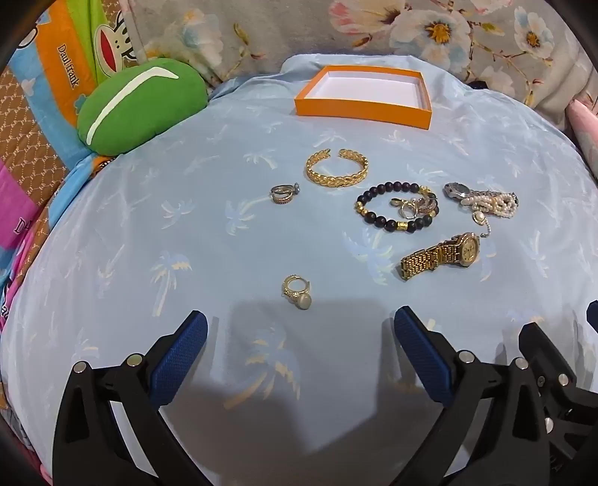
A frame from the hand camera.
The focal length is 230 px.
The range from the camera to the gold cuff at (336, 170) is 20.8 cm.
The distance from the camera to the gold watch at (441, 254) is 12.7 cm.
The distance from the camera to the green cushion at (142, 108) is 36.2 cm.
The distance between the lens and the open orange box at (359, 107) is 27.7 cm.
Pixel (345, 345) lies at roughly 11.0 cm from the camera.
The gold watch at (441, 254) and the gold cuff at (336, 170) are 12.4 cm apart.
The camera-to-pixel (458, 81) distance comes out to 32.7 cm.
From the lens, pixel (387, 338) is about 10.8 cm away.
